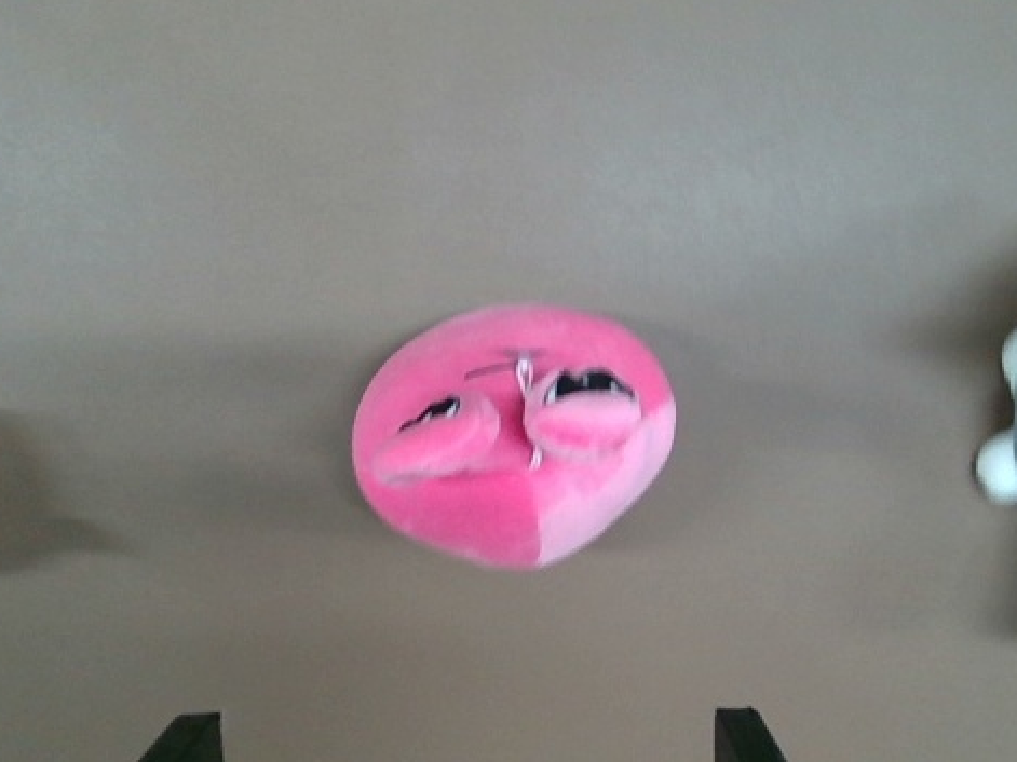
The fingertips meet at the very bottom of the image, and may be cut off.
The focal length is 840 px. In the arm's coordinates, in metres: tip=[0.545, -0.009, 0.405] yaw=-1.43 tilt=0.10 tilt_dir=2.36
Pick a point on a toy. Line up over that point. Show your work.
Toy: pixel (517, 424)
Where the gripper would land: (538, 455)
Offset right in the picture ≈ -0.010 m
Offset up in the picture ≈ 0.015 m
Picture right, in the arm's axes = (cos(yaw), sin(yaw)) = (cos(-1.43), sin(-1.43)) = (0.140, -0.990)
Picture up, in the arm's axes = (-sin(yaw), cos(yaw)) = (0.990, 0.140)
Move = offset right × picture right + offset up × picture up = -0.010 × (0.140, -0.990) + 0.015 × (0.990, 0.140) = (0.013, 0.012) m
New position = tip + move = (0.545, -0.009) + (0.013, 0.012) = (0.558, 0.003) m
Length of the move = √(0.013² + 0.012²) = 0.018 m
Lined up before the move (within 0.02 m)? 0.018 < 0.02, so yes
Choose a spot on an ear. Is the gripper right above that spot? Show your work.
Ear: pixel (450, 434)
Where the gripper would land: (538, 455)
Offset right in the picture ≈ -0.037 m
Offset up in the picture ≈ 0.016 m
Picture right, in the arm's axes = (cos(yaw), sin(yaw)) = (cos(-1.43), sin(-1.43)) = (0.140, -0.990)
Picture up, in the arm's axes = (-sin(yaw), cos(yaw)) = (0.990, 0.140)
Move = offset right × picture right + offset up × picture up = -0.037 × (0.140, -0.990) + 0.016 × (0.990, 0.140) = (0.011, 0.039) m
New position = tip + move = (0.545, -0.009) + (0.011, 0.039) = (0.556, 0.030) m
Length of the move = √(0.011² + 0.039²) = 0.041 m
Lined up (within 0.02 m)? 0.041 ≥ 0.02, so no
